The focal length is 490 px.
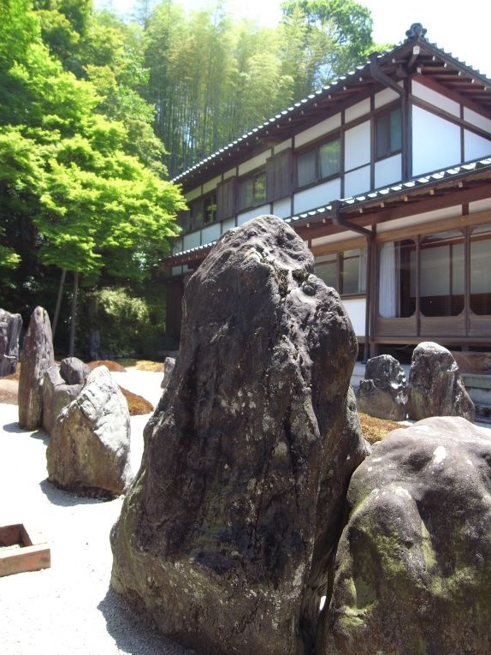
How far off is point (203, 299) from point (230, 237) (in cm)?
39

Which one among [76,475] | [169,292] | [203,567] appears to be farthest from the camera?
[169,292]

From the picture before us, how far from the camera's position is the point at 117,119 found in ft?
65.6

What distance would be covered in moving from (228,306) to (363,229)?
9.67 metres

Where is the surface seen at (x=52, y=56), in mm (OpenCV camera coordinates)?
(-6623, -9281, 16669)

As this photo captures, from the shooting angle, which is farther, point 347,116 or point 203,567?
point 347,116

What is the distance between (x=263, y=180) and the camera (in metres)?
16.7

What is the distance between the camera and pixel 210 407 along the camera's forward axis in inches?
88.5

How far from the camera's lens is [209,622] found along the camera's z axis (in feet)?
6.76

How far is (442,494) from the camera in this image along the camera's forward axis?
192 centimetres

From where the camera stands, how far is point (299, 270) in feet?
8.10

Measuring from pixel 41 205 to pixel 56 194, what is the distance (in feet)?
3.41

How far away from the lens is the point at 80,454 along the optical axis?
13.6 ft

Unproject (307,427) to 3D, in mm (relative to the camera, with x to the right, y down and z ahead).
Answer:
(260, 419, 2051)

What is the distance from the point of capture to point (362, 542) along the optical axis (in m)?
1.93

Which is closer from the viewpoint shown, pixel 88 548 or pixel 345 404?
pixel 345 404

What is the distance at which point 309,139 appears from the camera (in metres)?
14.3

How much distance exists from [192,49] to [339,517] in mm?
26910

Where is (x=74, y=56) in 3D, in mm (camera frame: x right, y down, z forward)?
(-6995, -11115, 19904)

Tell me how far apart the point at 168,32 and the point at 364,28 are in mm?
19342

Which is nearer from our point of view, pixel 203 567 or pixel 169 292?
pixel 203 567

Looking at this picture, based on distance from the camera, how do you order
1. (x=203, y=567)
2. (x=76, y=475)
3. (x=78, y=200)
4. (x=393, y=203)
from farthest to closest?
(x=78, y=200) > (x=393, y=203) > (x=76, y=475) > (x=203, y=567)

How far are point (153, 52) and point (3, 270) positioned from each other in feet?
56.7
